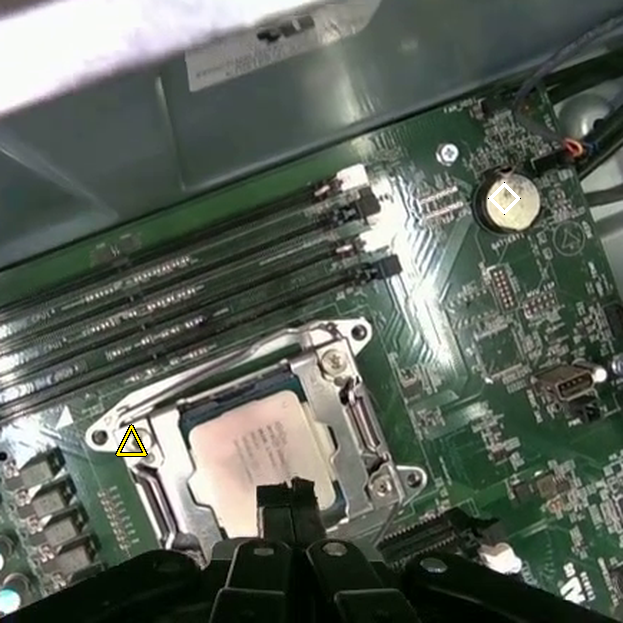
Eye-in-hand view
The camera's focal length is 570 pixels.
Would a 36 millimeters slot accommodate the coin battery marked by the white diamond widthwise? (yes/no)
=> Yes.
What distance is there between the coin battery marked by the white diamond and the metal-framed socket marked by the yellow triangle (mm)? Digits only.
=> 150
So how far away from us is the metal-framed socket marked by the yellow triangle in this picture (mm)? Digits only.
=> 185
